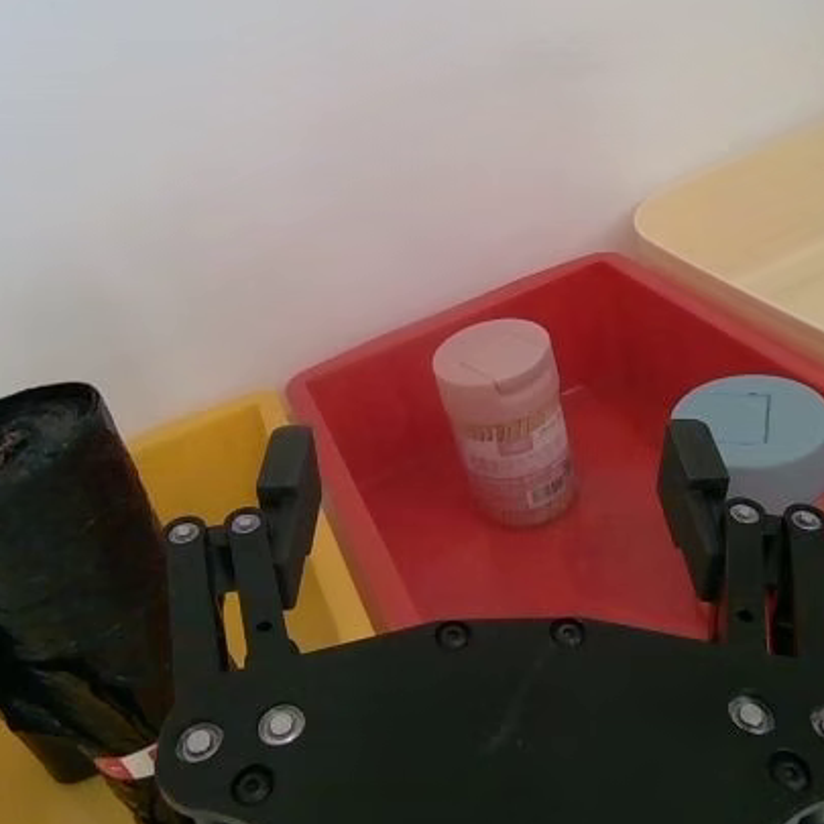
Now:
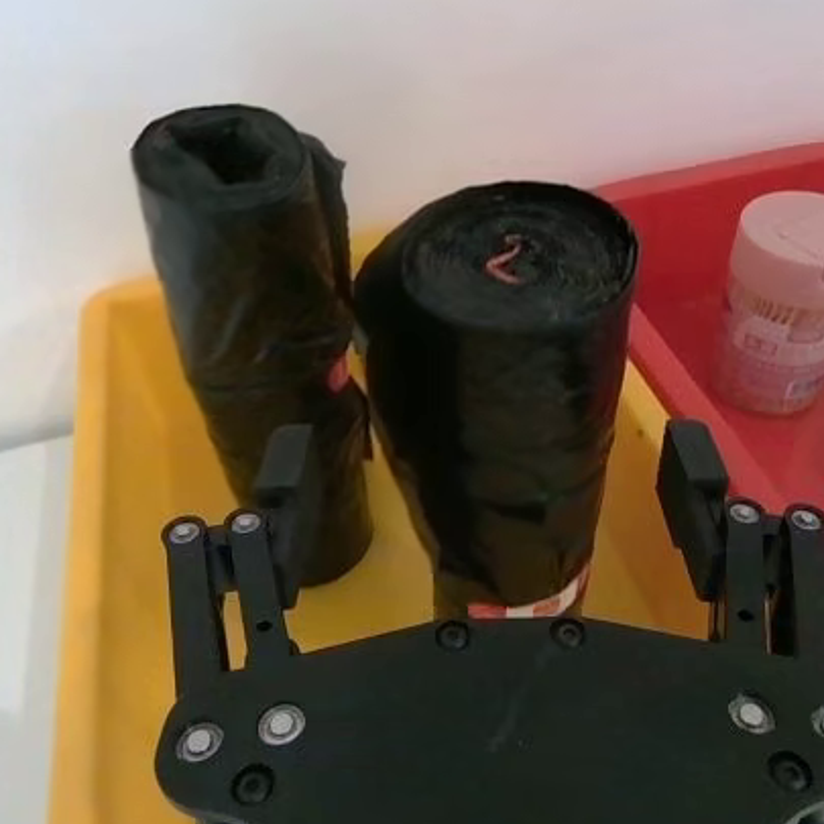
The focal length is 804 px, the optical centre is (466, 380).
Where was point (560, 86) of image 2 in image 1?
[271, 280]
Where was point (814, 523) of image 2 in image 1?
on the gripper
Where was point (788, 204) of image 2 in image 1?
[477, 335]
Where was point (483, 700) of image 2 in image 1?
on the gripper
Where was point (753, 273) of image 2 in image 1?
[448, 402]
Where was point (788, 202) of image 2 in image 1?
[477, 333]
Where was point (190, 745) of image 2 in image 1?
on the gripper
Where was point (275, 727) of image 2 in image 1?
on the gripper
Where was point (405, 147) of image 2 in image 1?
[140, 361]
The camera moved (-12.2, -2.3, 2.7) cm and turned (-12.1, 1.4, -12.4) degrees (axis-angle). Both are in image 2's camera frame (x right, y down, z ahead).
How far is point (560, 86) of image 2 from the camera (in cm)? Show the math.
In image 1: (271, 280)
Lens distortion: small
Without the rotation = (271, 280) rotated by (12.1, -1.4, 12.4) degrees = (285, 55)
Disparity in x = 285 - 560 = -275 px
Pixels from centre = 285 - 466 = -181 px
Depth = (focal length * move right - pixels from centre * move ahead) / disparity = (804 * (-12.2) - (-181) * 2.7) / (-275) = (-9808.8 - (-488.7)) / (-275) = -9320.1 / (-275) = 33.9 cm
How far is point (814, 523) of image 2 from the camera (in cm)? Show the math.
In image 1: it moves with the camera, so can't triangulate
Depth by eye ≈ 14.8 cm
